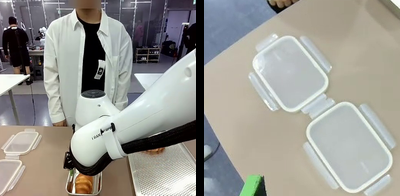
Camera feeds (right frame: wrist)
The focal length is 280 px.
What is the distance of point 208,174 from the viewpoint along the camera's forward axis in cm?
152.9

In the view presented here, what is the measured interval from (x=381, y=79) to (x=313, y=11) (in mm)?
264

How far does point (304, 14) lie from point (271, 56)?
0.151 m

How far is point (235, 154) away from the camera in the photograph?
63.7cm

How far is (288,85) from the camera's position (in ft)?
2.177

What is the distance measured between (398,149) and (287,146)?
0.249 metres

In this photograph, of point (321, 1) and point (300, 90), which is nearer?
point (300, 90)

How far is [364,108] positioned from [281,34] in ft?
0.950

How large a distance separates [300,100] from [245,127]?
5.85 inches

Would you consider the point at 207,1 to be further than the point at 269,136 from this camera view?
Yes

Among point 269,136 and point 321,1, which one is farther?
point 321,1

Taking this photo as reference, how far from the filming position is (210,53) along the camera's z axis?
1.799 m

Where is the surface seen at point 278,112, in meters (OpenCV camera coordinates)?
(-0.055, 0.033, 0.652)

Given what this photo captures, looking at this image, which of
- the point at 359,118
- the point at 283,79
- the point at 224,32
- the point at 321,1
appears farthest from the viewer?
the point at 224,32

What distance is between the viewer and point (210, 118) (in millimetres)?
678

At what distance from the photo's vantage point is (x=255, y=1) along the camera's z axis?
1883mm

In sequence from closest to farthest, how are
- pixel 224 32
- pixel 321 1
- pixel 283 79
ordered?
pixel 283 79, pixel 321 1, pixel 224 32

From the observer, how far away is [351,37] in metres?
0.684

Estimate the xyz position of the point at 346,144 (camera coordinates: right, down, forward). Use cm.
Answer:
(9.8, 10.4, 60.2)

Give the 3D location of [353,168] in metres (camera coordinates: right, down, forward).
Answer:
(0.108, 0.153, 0.583)

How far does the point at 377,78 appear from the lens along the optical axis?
63.8 cm

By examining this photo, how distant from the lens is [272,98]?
660mm

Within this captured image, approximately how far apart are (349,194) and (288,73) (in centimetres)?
31.8
